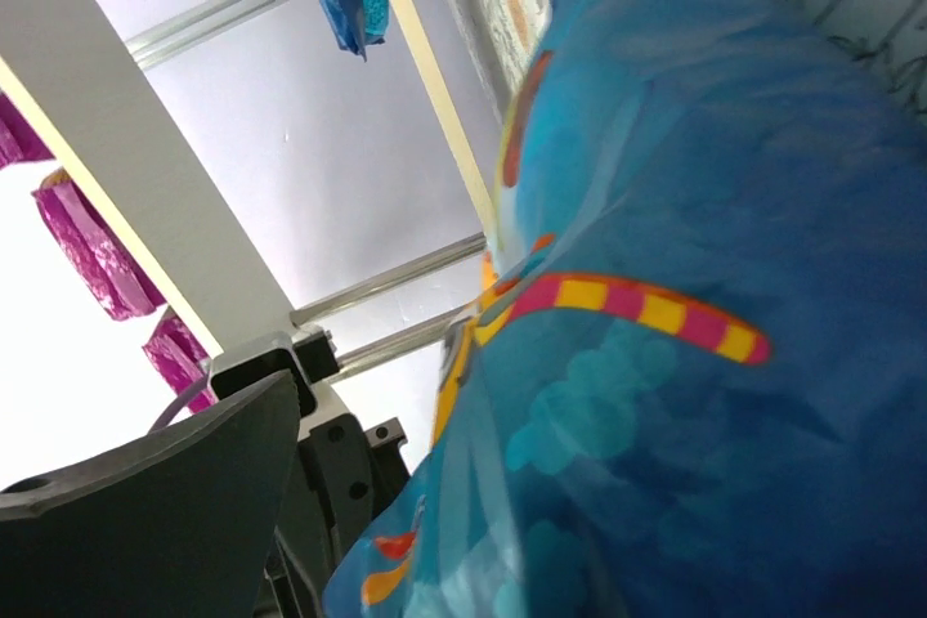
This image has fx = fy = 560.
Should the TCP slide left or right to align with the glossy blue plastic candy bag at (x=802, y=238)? right
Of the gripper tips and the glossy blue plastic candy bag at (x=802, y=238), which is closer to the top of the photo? the glossy blue plastic candy bag at (x=802, y=238)
